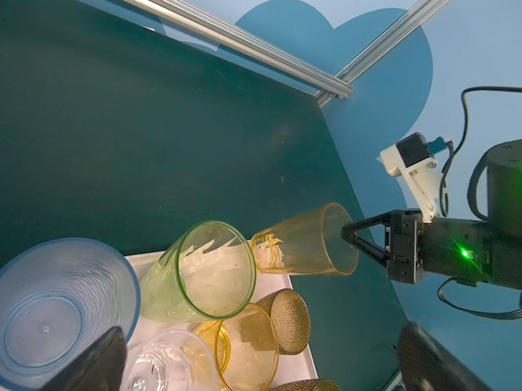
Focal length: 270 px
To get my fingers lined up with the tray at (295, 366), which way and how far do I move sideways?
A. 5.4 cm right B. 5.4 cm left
A
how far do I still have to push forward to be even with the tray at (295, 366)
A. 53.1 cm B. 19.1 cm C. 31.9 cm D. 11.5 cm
B
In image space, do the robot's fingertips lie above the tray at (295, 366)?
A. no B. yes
B
